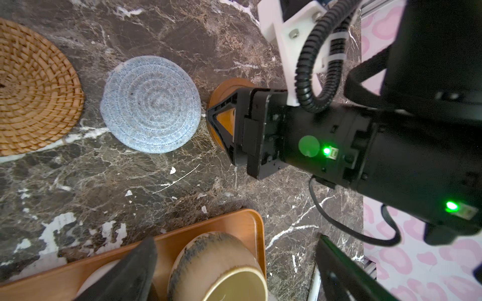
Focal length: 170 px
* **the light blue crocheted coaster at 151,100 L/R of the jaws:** Left.
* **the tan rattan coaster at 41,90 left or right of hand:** Left.
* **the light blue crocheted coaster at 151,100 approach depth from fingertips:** 5.5 in.
